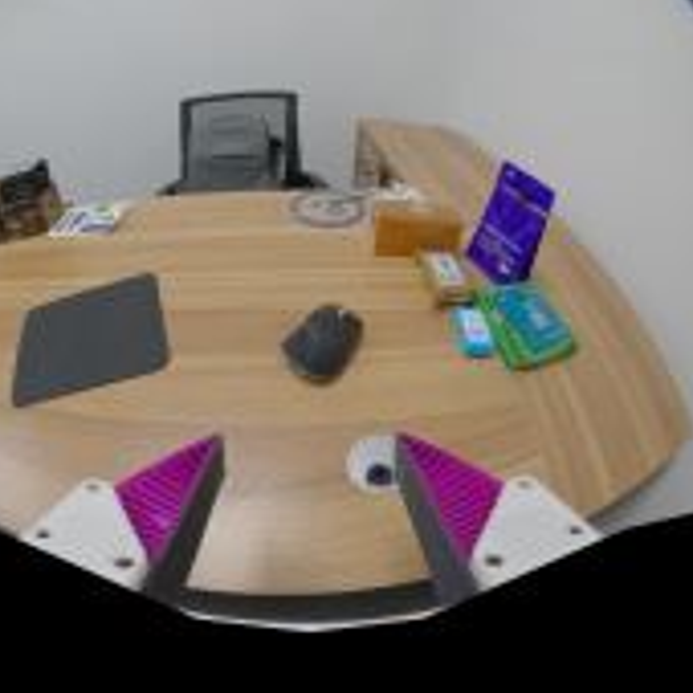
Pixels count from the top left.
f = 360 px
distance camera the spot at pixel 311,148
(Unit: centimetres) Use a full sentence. The z-distance from the camera to the spot at pixel 311,148 is 165.6 cm.
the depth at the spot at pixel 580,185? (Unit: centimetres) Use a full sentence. Relative to the camera, the spot at pixel 580,185 sits at a depth of 74.0 cm.
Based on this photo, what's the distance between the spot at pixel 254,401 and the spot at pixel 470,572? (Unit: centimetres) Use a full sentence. Measured point to point, the spot at pixel 254,401 and the spot at pixel 470,572 are 34.8 cm apart.
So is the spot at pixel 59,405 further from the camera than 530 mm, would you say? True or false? false
